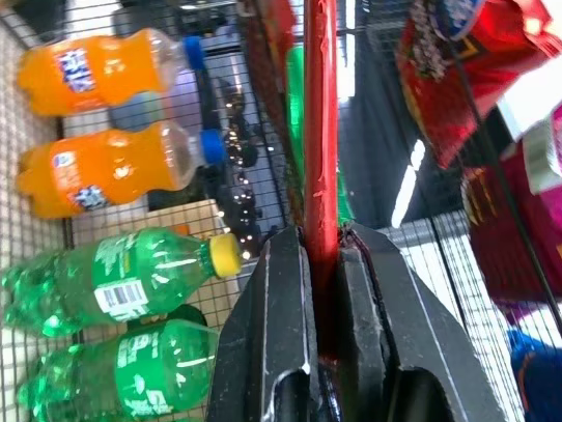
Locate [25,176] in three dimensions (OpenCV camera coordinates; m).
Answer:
(-0.196, -0.026, 0.308)

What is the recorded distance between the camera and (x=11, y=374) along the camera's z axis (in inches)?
10.43

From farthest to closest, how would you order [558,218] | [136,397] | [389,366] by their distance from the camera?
1. [136,397]
2. [558,218]
3. [389,366]

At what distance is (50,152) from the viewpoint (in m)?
0.308

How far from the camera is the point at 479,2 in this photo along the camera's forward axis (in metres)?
0.254

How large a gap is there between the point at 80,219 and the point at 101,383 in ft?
0.572

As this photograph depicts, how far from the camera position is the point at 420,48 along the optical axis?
0.322 m

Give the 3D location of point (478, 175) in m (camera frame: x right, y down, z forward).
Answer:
(0.140, -0.025, 0.289)

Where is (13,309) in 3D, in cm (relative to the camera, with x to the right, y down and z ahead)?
(-17.7, 6.5, 26.9)

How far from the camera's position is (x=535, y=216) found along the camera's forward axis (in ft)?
0.768

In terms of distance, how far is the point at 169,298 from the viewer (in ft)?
0.898

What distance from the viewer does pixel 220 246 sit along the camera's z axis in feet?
0.909

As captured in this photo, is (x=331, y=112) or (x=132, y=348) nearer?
(x=331, y=112)

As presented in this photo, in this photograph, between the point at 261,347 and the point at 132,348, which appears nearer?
the point at 261,347

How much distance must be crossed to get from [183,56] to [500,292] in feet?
1.078

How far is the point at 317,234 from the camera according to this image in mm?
79

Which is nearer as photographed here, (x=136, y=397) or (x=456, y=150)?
(x=136, y=397)

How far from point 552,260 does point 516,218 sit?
3.0 centimetres

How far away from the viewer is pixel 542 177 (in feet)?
0.740

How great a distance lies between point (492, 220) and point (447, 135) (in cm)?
8.6

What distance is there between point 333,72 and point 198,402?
260mm

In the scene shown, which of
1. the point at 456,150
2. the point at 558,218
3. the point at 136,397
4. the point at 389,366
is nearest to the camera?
the point at 389,366

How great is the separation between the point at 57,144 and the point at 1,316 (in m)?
0.131
